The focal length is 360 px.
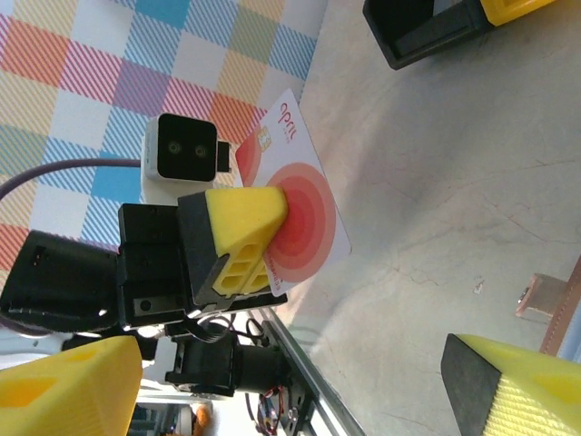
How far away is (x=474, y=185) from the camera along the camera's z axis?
27.7 centimetres

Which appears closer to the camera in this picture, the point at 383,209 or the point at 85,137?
the point at 383,209

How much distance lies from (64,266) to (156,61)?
22.02 inches

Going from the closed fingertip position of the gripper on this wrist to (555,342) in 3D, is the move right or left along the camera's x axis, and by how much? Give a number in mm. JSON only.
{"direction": "right", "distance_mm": 147}

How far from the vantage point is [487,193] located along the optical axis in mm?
264

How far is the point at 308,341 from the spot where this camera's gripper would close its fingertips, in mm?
390

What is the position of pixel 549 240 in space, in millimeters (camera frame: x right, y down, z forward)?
(161, 13, 216)

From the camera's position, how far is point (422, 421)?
0.27 metres

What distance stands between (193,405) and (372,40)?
824 millimetres

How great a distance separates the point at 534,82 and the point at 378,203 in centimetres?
17.8

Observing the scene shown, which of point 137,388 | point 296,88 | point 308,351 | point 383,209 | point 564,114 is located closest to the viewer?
point 137,388

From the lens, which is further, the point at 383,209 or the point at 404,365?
the point at 383,209

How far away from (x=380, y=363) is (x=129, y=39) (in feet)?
2.22

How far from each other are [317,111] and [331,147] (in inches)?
4.68

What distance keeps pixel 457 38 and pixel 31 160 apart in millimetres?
689

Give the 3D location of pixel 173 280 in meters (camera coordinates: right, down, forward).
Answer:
(-0.063, 0.034, 0.201)

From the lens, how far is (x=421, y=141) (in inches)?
13.64

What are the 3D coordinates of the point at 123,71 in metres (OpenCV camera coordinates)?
(-0.300, -0.274, 0.655)

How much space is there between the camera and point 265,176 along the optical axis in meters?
0.18

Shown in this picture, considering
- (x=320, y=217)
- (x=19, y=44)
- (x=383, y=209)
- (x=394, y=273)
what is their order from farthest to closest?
1. (x=19, y=44)
2. (x=383, y=209)
3. (x=394, y=273)
4. (x=320, y=217)

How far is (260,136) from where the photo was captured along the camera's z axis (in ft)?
0.60

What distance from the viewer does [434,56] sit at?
35.9 centimetres

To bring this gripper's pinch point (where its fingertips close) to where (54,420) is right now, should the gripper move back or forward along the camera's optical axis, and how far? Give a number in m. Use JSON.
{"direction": "back", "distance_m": 0.032}

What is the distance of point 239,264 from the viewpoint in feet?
0.58

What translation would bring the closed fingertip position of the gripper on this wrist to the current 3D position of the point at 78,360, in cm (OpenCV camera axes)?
(-4.7, -0.4, -1.6)

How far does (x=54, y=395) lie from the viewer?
0.208 ft
